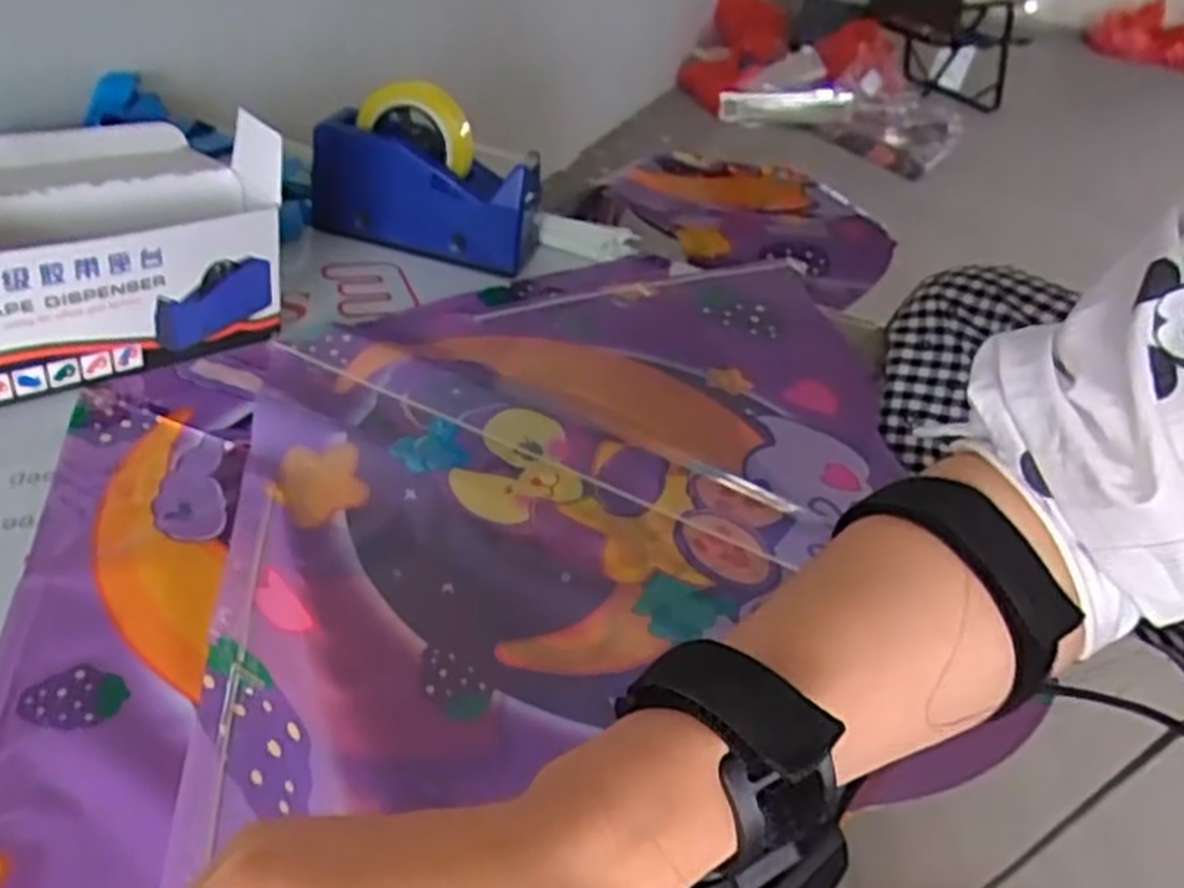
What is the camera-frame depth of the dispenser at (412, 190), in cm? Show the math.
Opposite edges: (311, 178), (540, 178)
Real size across the line of sight ≈ 20.9 cm
Apparent size = 540 − 311 = 229 px
Focal length ≈ 840 px
Depth = focal length × real size / apparent size = 840 × 20.9 / 229 = 76.7 cm
